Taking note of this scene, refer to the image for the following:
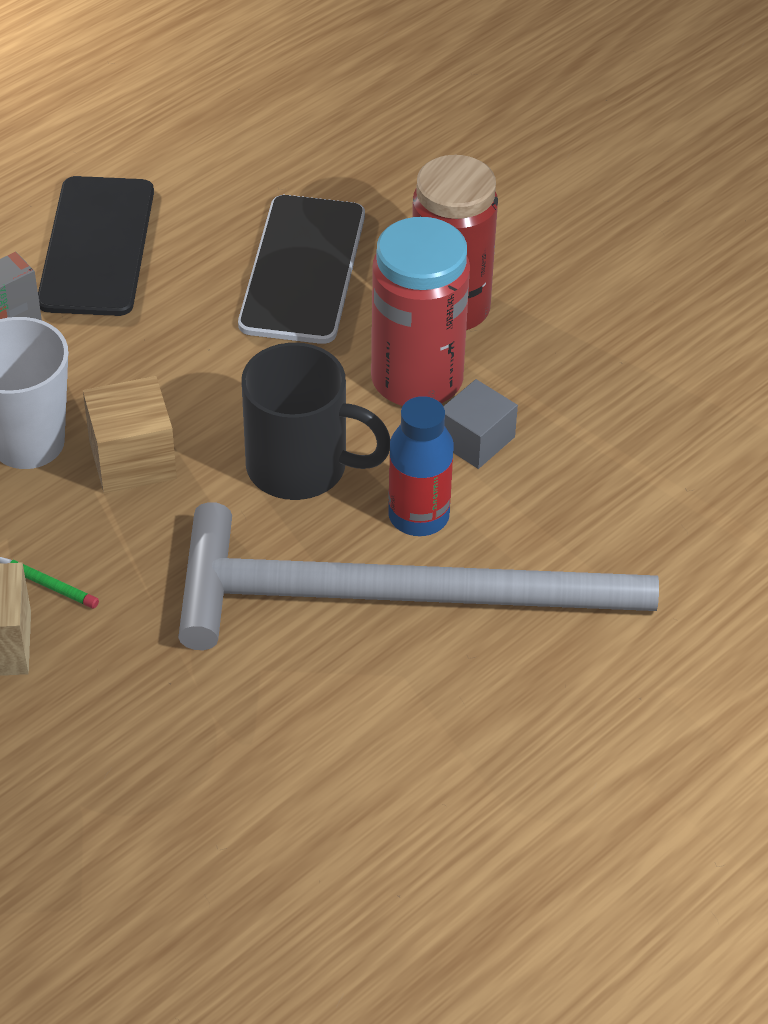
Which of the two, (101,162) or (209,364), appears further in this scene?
(101,162)

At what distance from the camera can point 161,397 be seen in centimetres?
156.7

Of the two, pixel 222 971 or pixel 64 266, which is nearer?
pixel 222 971

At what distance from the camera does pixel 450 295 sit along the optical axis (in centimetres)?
155.2

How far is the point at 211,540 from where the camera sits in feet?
4.98

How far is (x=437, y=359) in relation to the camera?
159.5 centimetres

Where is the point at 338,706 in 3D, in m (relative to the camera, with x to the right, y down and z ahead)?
(-0.030, 0.129, 1.459)

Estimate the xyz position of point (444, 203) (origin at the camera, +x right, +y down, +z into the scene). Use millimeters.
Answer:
(44, -224, 1590)

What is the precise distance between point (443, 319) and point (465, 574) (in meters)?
0.19

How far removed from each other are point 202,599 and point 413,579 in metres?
0.14

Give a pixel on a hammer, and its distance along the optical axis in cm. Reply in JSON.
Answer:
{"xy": [379, 582], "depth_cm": 149.9}

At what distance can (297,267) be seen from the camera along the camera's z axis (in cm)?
172.4

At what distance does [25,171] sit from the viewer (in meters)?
1.81

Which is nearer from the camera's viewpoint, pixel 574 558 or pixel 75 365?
pixel 574 558

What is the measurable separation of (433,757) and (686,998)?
0.23m

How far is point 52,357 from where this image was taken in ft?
5.17

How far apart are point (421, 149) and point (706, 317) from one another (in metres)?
0.29

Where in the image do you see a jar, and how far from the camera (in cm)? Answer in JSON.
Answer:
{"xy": [419, 310], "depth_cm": 155.4}

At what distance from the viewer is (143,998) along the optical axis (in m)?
1.32
